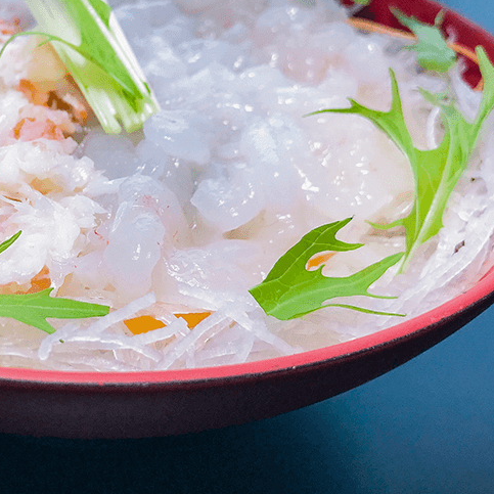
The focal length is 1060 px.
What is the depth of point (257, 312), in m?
0.21
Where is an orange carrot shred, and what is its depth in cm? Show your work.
Pixel: (158, 324)
Edges: (125, 325), (210, 314)
Size in pixels = sqrt((210 - 125)^2 + (325 - 314)^2) = 86 px
True size ≈ 1.7 cm
Distance = focal length * true size / size in pixels = 1060 * 1.7 / 86 = 21.0 cm
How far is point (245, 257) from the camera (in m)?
0.23
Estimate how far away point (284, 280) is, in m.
0.21
